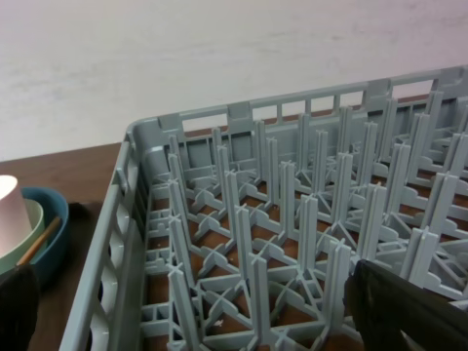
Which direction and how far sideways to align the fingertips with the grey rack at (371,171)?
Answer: 217 mm to the right
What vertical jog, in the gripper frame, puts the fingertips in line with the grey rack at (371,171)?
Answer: 81 mm down
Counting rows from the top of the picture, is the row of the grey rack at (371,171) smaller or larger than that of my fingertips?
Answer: smaller
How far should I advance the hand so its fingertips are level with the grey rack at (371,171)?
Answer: 273 mm
